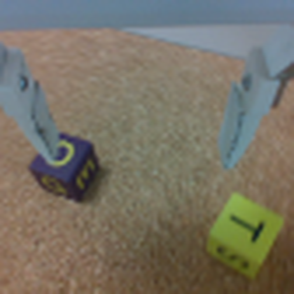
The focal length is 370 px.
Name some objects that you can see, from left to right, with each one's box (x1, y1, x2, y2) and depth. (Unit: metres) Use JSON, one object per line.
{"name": "purple letter cube", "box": [32, 133, 98, 203], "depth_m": 0.263}
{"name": "yellow letter cube", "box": [206, 192, 284, 276], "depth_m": 0.226}

